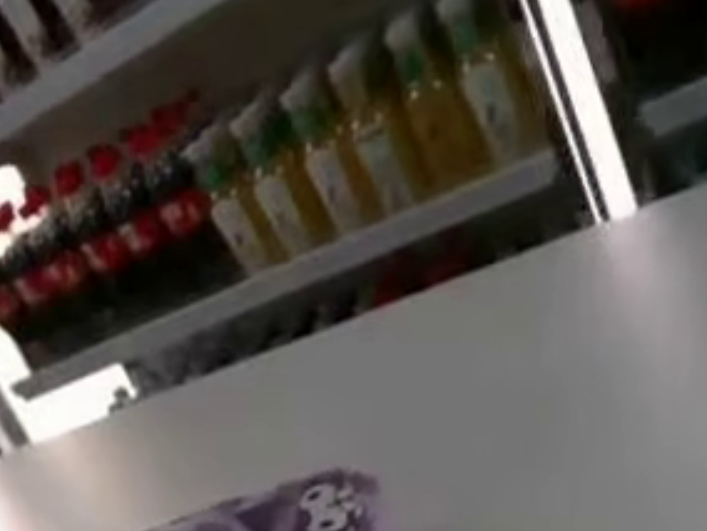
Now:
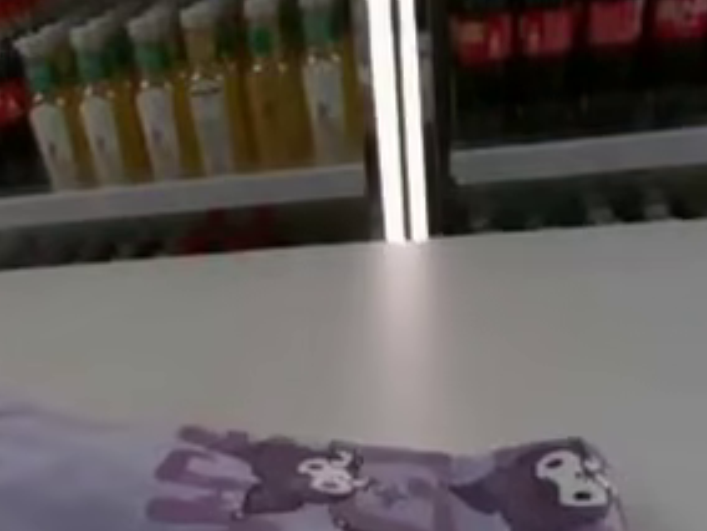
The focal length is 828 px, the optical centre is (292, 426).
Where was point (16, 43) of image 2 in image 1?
[183, 153]
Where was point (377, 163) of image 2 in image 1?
[565, 142]
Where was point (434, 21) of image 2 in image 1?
out of view
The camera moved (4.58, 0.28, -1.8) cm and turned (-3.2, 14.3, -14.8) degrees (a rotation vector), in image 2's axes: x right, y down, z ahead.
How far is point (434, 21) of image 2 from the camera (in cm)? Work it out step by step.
Match in image 1: out of view, so can't triangulate
Depth ≈ 91.9 cm
